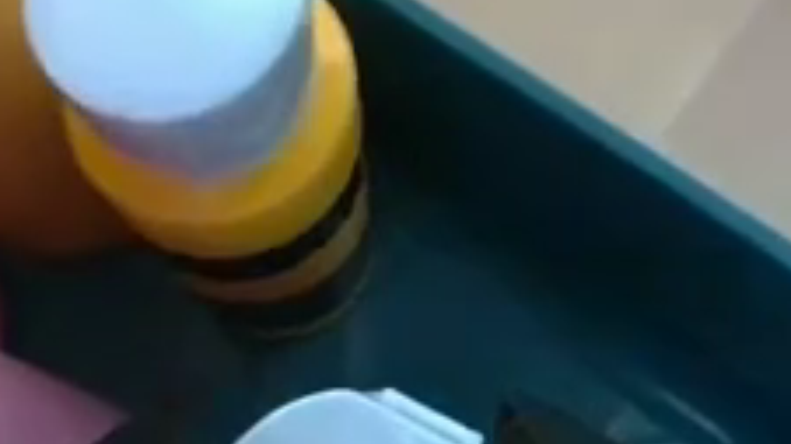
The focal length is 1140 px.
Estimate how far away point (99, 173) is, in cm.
12.2
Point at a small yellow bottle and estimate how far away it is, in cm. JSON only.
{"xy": [190, 47], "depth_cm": 10.2}
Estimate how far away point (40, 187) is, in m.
0.168
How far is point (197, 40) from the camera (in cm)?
10.2
